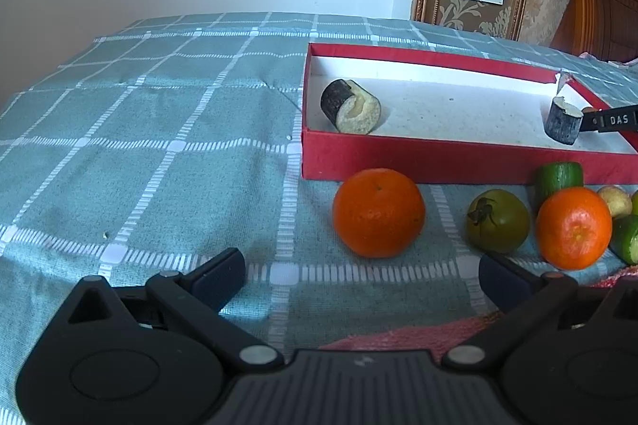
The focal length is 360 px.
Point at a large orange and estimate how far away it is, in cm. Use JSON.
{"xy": [378, 208], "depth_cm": 15.3}
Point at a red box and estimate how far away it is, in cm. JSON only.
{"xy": [463, 98], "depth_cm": 34.6}
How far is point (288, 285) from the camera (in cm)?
14.8
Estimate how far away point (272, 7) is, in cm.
80.5
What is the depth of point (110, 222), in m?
0.159
